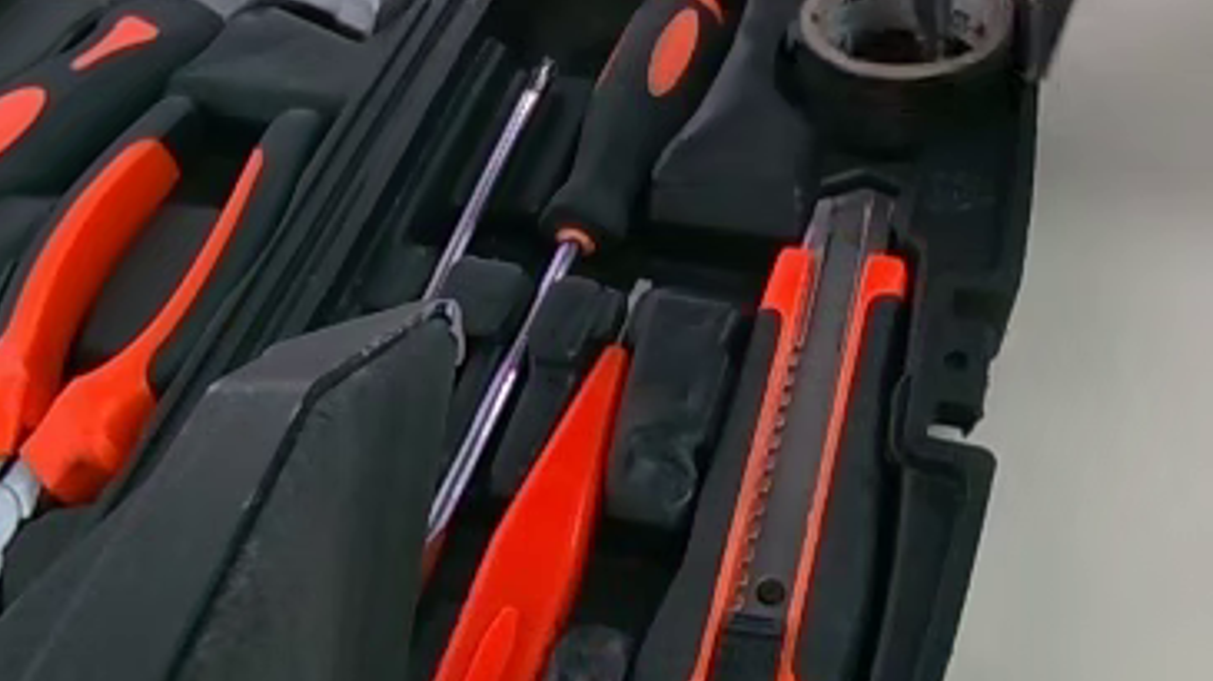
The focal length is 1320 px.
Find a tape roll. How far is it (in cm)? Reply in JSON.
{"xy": [872, 84], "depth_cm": 28.8}
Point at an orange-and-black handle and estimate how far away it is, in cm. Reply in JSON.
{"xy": [51, 117], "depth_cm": 30.5}
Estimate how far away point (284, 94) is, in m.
0.311
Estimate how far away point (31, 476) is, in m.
0.248
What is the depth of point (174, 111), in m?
0.309
